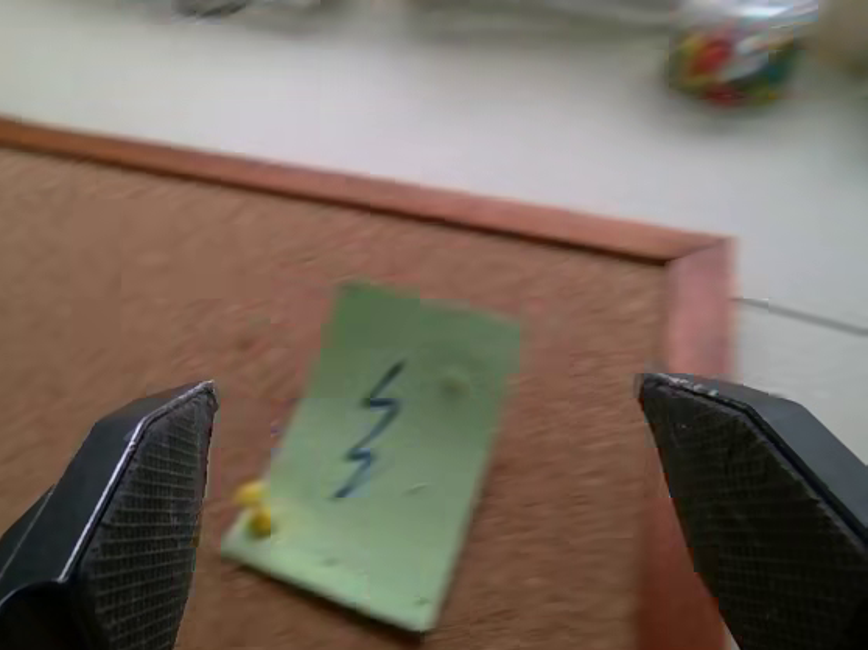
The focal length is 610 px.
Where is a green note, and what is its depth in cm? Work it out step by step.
Pixel: (378, 462)
Endpoints: (324, 596), (423, 300)
Size in the image = √((423 − 324)² + (596 − 300)²) = 312 px
Real size ≈ 7.5 cm
Distance from the camera = focal length × real size / size in the image = 610 × 7.5 / 312 = 14.7 cm
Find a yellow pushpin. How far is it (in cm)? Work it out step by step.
Pixel: (251, 496)
Endpoints: (248, 484), (259, 537)
Size in the image = √((259 − 248)² + (537 − 484)²) = 54 px
Real size ≈ 1.3 cm
Distance from the camera = focal length × real size / size in the image = 610 × 1.3 / 54 = 14.7 cm
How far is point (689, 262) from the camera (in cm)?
20.3
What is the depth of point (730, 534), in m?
0.08
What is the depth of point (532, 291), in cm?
19.9
